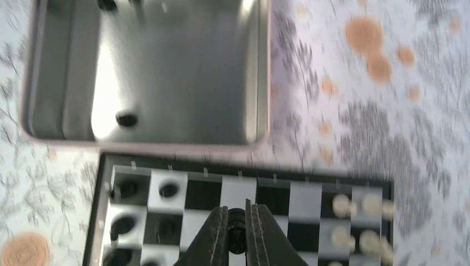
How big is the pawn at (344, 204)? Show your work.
Physical size ≈ 2.2 cm
Edge pixels: (344, 195), (344, 217)
Size in pixels = 217 − 195 = 22 px
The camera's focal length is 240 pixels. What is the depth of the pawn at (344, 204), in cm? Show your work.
Depth = focal length × physical size ÷ size in pixels = 240 × 2.2 ÷ 22 = 24.0 cm
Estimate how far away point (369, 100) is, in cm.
26.3
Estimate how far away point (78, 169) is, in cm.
21.8
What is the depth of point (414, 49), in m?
0.277
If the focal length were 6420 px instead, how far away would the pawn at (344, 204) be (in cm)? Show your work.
Depth = focal length × physical size ÷ size in pixels = 6420 × 2.2 ÷ 22 = 642.0 cm
